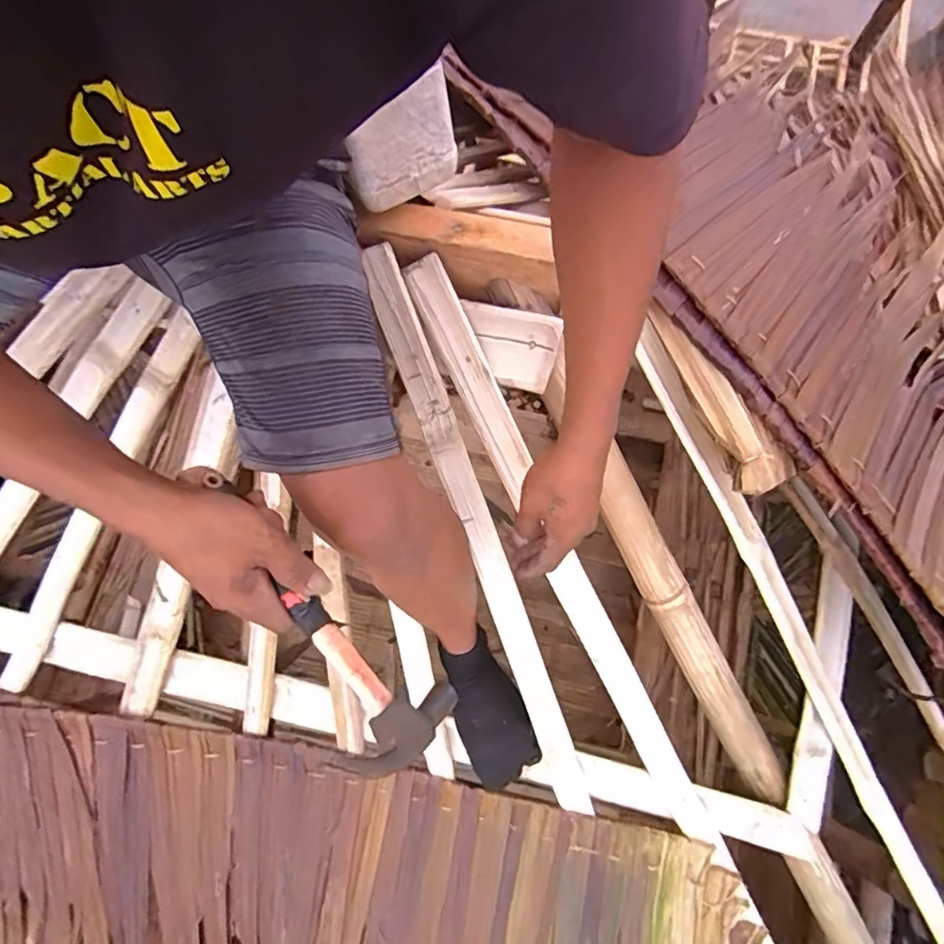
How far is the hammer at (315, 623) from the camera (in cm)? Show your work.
Edges: (181, 474), (447, 718)
Real span across the view ≈ 25.3 cm
Apparent span = √((447 − 181)² + (718 − 474)²) = 361 px
Focal length ≈ 560 px
Distance from the camera = focal length × real span ÷ apparent span = 560 × 25.3 ÷ 361 = 39.2 cm
